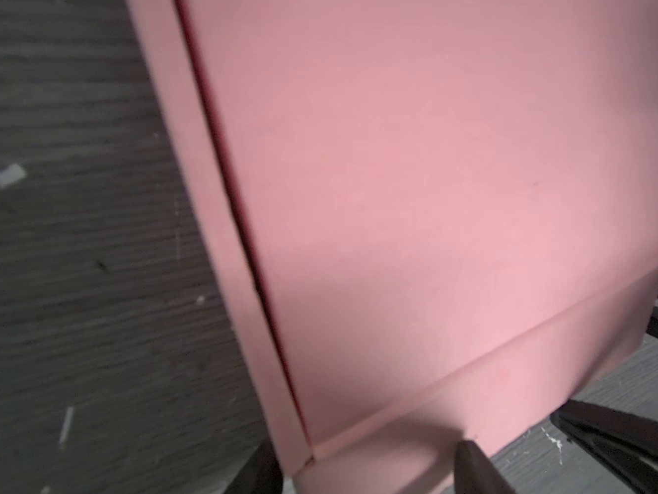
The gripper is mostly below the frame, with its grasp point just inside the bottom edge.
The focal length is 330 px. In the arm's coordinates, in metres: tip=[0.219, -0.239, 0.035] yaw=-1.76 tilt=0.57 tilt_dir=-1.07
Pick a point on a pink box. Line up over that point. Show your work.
Pink box: at (427, 143)
Where the gripper would land: (361, 465)
Offset right in the picture ~ 0.006 m
Offset up in the picture ~ 0.077 m
Picture right, in the arm's axes = (cos(yaw), sin(yaw)) = (cos(-1.76), sin(-1.76)) = (-0.188, -0.982)
Picture up, in the arm's axes = (-sin(yaw), cos(yaw)) = (0.982, -0.188)
Move = offset right * picture right + offset up * picture up = 0.006 * (-0.188, -0.982) + 0.077 * (0.982, -0.188) = (0.074, -0.020) m
Target = tip + move = (0.219, -0.239) + (0.074, -0.020) = (0.293, -0.259) m
Length of the move = sqrt(0.074**2 + (-0.020)**2) = 0.077 m
Lined up to begin with (within 0.02 m)? 0.077 >= 0.02, so no
